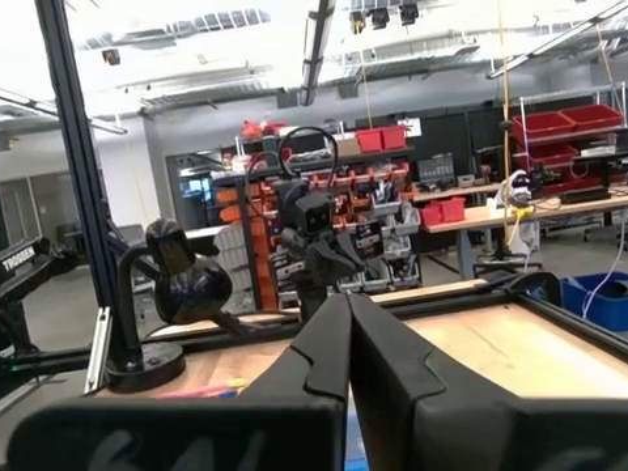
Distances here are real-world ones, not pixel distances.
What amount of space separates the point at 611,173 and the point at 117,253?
12.326ft

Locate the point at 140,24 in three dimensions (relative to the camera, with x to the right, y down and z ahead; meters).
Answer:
(-1.511, -1.838, 3.633)

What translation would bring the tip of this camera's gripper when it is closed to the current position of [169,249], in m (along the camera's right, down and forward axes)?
(-0.215, 0.001, 0.492)

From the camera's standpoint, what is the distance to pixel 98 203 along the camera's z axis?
26.85 inches

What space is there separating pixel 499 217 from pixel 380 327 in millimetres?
2500

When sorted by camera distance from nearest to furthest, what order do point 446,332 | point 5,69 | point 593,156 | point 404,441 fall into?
point 404,441 → point 446,332 → point 593,156 → point 5,69

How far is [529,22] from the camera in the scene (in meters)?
4.538

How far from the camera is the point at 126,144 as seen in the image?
4.825 meters

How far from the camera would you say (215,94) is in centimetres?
485.9

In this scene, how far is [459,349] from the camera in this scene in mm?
612

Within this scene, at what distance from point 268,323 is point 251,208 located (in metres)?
1.831

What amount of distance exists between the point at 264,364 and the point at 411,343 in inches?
24.02

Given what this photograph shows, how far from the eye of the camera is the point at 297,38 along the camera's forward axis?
446.3 cm

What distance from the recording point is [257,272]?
2.566 metres

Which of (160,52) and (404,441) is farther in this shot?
(160,52)

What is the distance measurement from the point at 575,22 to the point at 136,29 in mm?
4488

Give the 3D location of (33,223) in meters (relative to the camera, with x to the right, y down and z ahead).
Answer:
(-3.176, -0.140, 4.678)

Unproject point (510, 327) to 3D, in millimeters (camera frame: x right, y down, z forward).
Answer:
(306, 144, 664)

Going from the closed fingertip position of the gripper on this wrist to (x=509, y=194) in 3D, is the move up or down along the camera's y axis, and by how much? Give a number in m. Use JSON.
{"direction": "up", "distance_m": 0.274}

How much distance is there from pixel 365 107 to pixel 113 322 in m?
4.654

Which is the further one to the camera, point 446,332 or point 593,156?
point 593,156

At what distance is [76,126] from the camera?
26.39 inches

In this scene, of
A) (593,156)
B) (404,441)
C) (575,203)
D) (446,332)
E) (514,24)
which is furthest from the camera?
(514,24)

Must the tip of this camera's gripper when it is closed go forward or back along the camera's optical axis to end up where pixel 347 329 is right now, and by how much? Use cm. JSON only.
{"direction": "back", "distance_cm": 2.7}

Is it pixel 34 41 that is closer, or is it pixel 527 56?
pixel 34 41

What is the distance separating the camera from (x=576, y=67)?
16.275 feet

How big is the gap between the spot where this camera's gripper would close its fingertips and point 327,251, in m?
0.464
